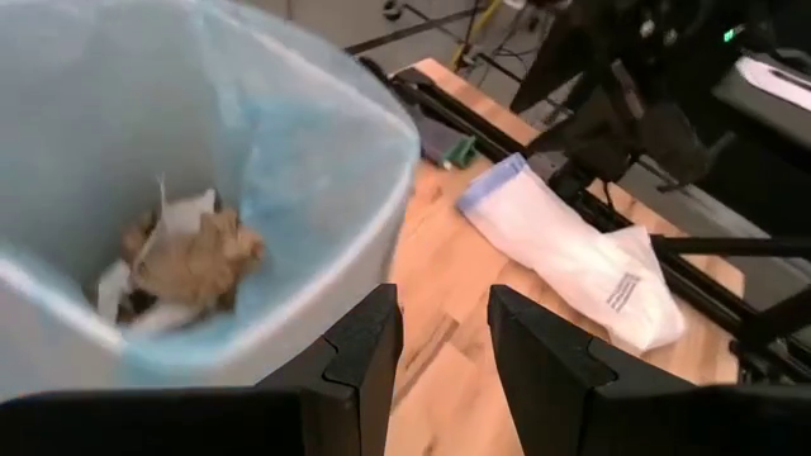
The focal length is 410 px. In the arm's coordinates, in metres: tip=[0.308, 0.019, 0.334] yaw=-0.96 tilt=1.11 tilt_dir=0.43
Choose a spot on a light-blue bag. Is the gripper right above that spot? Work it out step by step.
Light-blue bag: pixel (184, 90)
Where the gripper would land: below the image
Error right in the image ≈ -0.143 m
Error up in the image ≈ 0.210 m
Image right, in the arm's axes = (cos(yaw), sin(yaw)) = (cos(-0.96), sin(-0.96)) = (0.574, -0.819)
Image up, in the arm's axes = (-sin(yaw), cos(yaw)) = (0.819, 0.574)
Move = error right · image right + error up · image up = -0.143 · (0.574, -0.819) + 0.210 · (0.819, 0.574) = (0.090, 0.238) m
New position = tip + move = (0.308, 0.019) + (0.090, 0.238) = (0.398, 0.257) m
Length of the move = √(0.090² + 0.238²) = 0.254 m
Lined up (within 0.02 m)? 0.254 ≥ 0.02, so no
